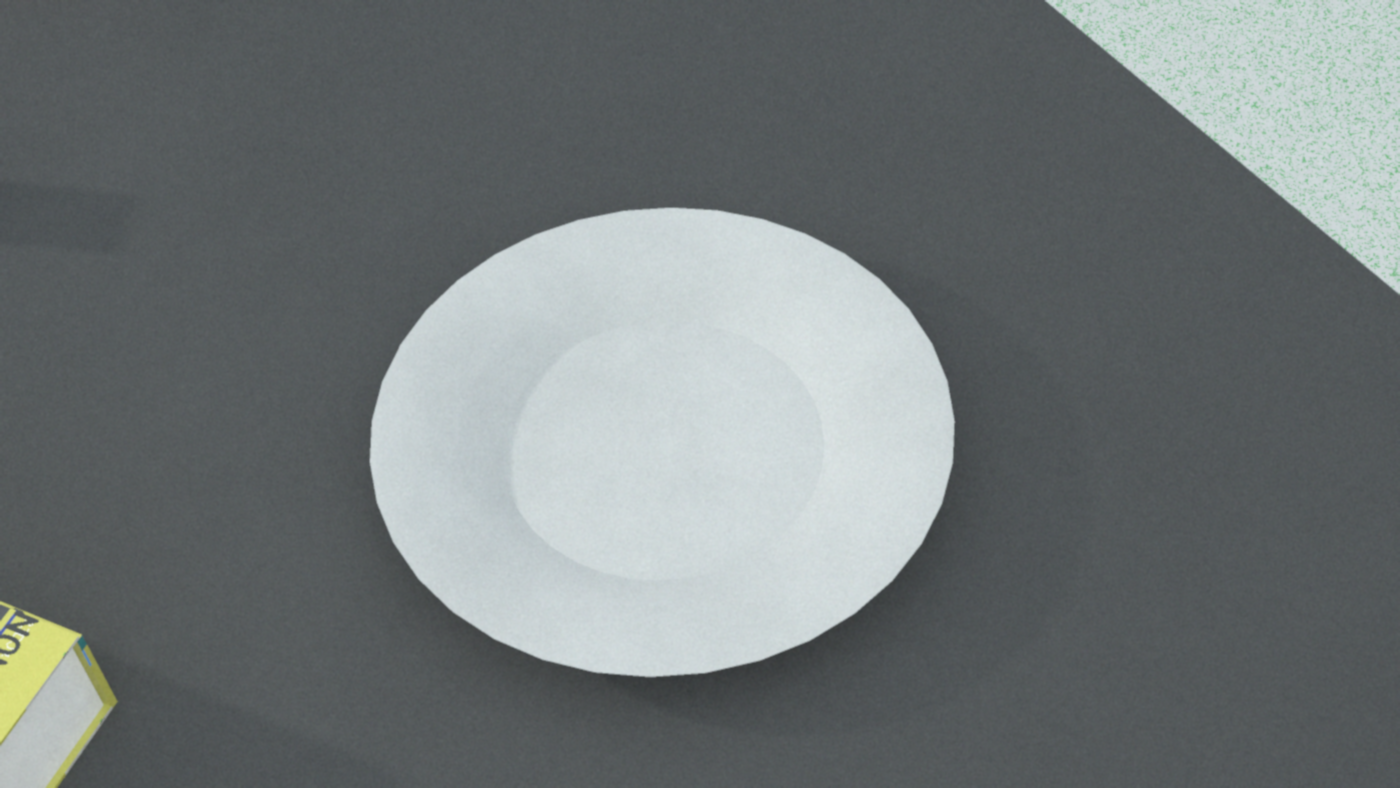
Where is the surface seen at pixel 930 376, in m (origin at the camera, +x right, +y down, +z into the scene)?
(0.060, -0.005, 0.523)

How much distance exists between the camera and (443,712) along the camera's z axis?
0.48 m

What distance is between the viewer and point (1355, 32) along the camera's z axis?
74.43 inches

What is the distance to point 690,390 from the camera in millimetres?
535

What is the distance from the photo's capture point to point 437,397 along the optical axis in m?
0.53

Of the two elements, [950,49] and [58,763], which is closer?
[58,763]

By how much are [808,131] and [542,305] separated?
107 mm

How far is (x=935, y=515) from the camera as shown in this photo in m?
0.50

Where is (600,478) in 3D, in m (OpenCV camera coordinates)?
(-0.026, 0.022, 0.518)

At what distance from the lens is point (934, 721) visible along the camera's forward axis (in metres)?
0.48

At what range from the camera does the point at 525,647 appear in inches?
18.75

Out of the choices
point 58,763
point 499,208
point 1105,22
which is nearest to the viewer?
point 58,763

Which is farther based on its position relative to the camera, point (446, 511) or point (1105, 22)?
point (1105, 22)

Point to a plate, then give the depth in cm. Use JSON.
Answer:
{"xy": [662, 442], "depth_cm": 52.5}

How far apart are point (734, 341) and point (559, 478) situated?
0.06 metres

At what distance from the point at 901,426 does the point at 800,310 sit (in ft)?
0.16

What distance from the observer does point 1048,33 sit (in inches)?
24.53
